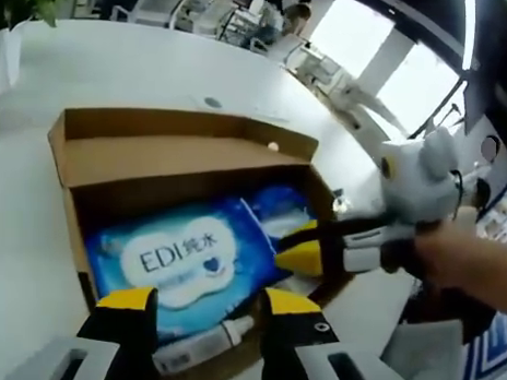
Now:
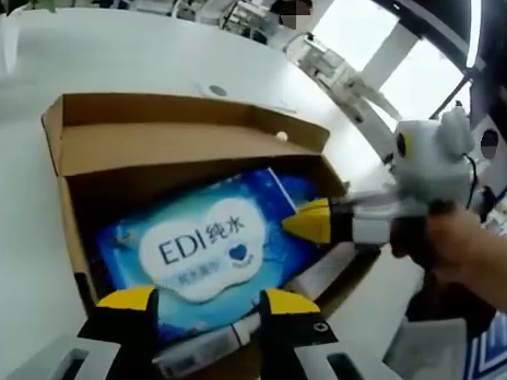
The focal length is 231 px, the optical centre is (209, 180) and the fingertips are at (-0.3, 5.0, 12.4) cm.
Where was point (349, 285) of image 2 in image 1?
[334, 289]
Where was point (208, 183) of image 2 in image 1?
[199, 195]
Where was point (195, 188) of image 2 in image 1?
[185, 200]
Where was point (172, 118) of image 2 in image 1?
[168, 131]
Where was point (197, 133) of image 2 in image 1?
[191, 146]
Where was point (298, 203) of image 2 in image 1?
[287, 213]
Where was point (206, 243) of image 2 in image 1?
[183, 255]
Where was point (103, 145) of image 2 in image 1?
[103, 159]
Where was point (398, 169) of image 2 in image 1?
[384, 189]
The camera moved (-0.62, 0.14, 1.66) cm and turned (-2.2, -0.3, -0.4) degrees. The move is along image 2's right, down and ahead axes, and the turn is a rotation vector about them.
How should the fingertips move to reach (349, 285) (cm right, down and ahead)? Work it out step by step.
In image 1: (334, 289)
Lens distortion: too large to triangulate
Depth ≈ 18.0 cm
Right of the camera ≈ 13.7 cm
Down from the camera ≈ 10.3 cm
From the fingertips = (right, down, depth) − fingertips = (13.7, 10.3, 18.0) − (-0.3, 5.0, 12.4) = (14.0, 5.3, 5.6) cm
If I closed now, would that point be between the fingertips? no
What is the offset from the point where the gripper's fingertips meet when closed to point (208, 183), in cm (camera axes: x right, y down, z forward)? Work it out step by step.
In image 1: (199, 195)
Lens distortion: small
With the camera's turn undone = (199, 195) rotated by (2.2, 0.3, 0.4) degrees = (200, 186)
Disparity in x = 200 − 208 = -8 px, too small to triangulate
Depth ≈ 20.7 cm
Right of the camera = (x − centre x) × depth / focal length = (208 − 209) × 20.7 / 231 = -0.1 cm
Down from the camera = (y − centre y) × depth / focal length = (183 − 180) × 20.7 / 231 = 0.3 cm
From the fingertips = (right, down, depth) − fingertips = (-0.1, 0.3, 20.7) − (-0.3, 5.0, 12.4) = (0.2, -4.7, 8.3) cm
If I closed now, would that point be between the fingertips? no
